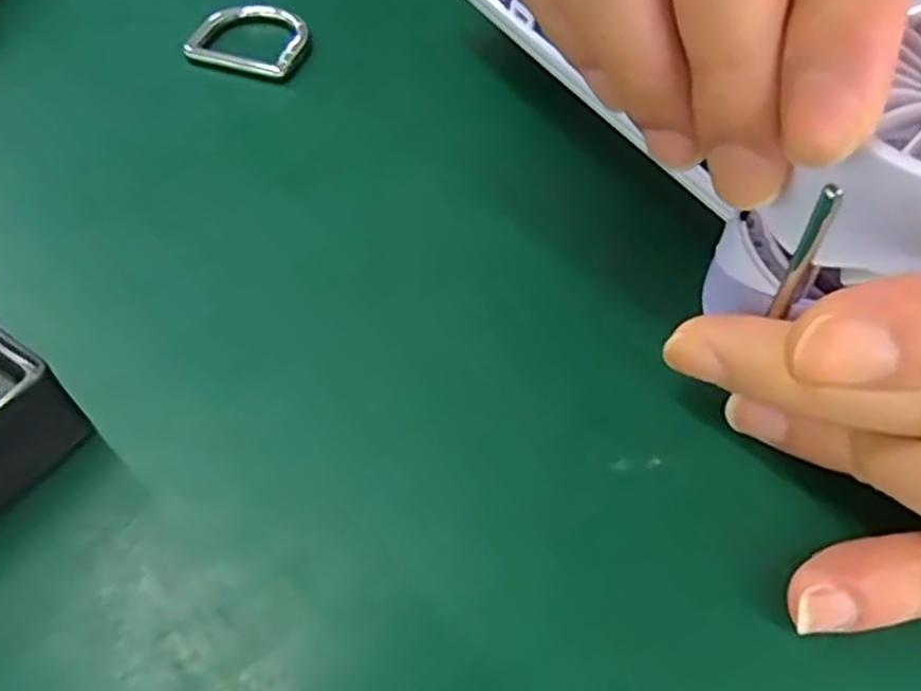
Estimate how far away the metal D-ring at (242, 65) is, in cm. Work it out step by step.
Endpoints: (196, 28), (307, 54)
Real span ≈ 3.5 cm
Apparent span = √((307 − 196)² + (54 − 28)²) = 114 px
Focal length ≈ 790 px
Depth = focal length × real span / apparent span = 790 × 3.5 / 114 = 24.3 cm
